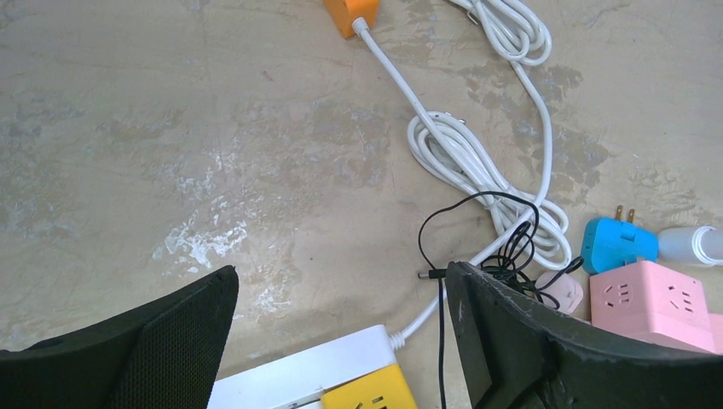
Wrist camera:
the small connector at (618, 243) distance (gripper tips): 30.7 cm
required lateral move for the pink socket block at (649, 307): right
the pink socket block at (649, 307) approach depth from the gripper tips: 4.5 cm
